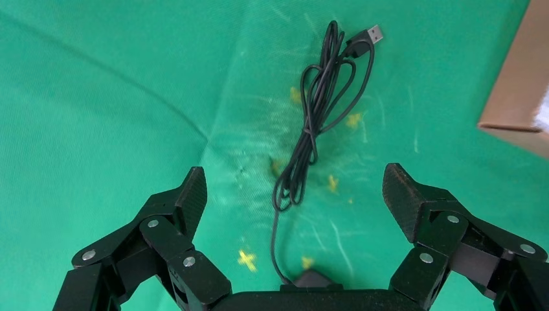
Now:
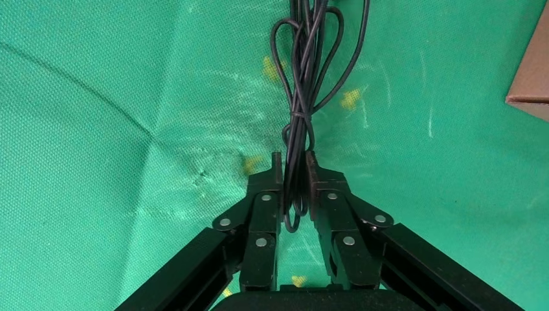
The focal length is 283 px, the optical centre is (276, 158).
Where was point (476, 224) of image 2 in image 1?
hidden
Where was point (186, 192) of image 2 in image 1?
[229, 183]
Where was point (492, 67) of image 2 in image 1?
[466, 100]
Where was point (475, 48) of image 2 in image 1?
[452, 85]
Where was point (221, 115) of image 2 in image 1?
[258, 128]
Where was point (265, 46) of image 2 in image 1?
[293, 80]
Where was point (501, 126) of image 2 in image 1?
[475, 146]
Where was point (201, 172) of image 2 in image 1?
[240, 169]
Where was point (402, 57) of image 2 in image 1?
[394, 91]
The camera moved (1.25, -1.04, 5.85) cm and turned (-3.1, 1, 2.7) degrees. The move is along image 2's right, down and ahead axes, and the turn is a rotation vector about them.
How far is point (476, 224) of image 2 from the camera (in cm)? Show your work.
Same point in image 1: hidden, so can't triangulate
Estimated depth ≈ 25.0 cm
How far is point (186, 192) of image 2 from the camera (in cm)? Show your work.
Same point in image 1: (229, 183)
Lens distortion: small
Corrected for the turn = (229, 183) rotated by (3.1, -1, -2.7) degrees = (225, 170)
Shift in x = 225 - 186 = 39 px
Pixels from centre = 225 - 276 = -51 px
Depth = (focal length × move right - pixels from centre × move ahead) / shift = (283 × 1.25 - (-51) × 5.85) / 39 = (353.75 - (-298.35)) / 39 = 652.1 / 39 = 16.7 cm
